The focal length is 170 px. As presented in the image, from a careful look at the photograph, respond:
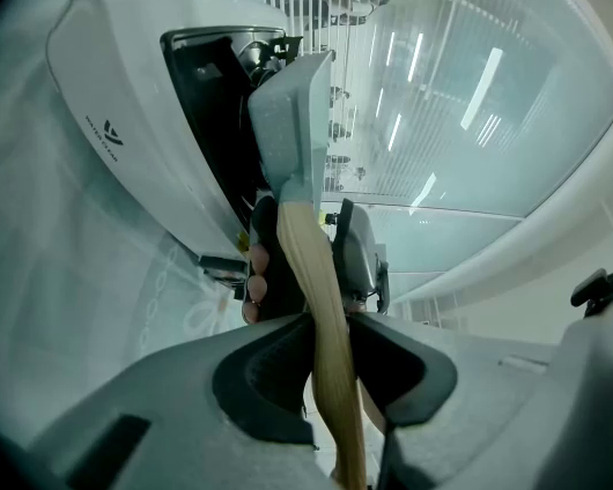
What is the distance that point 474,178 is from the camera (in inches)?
21.26

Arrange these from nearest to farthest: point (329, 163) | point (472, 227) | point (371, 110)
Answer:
point (371, 110) → point (329, 163) → point (472, 227)

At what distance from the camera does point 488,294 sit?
5.603 ft

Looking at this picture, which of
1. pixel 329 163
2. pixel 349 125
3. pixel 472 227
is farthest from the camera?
pixel 472 227

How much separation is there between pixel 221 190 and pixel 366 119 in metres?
0.572

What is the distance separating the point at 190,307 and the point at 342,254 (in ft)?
0.608

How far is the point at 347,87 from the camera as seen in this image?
1.268 ft

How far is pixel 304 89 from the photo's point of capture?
0.080 m

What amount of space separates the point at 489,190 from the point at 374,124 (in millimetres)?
703

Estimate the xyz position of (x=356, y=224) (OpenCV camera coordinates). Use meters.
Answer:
(0.029, -0.012, 0.098)

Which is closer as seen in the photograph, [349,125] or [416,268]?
[349,125]

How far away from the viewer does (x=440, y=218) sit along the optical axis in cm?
81.7

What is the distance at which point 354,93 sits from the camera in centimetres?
39.8

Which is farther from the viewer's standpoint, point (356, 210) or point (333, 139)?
point (333, 139)

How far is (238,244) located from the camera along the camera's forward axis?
14.3 centimetres

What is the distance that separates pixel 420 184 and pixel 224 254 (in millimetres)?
806

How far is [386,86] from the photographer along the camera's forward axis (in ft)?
1.175

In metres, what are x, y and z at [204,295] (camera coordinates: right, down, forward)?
(-0.129, 0.064, 0.208)

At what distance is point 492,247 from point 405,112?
147.2 cm

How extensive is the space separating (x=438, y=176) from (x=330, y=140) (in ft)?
1.621

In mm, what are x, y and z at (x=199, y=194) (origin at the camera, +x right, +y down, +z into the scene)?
(-62, -28, 93)

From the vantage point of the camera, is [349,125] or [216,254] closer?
[216,254]

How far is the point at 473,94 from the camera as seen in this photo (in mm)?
277
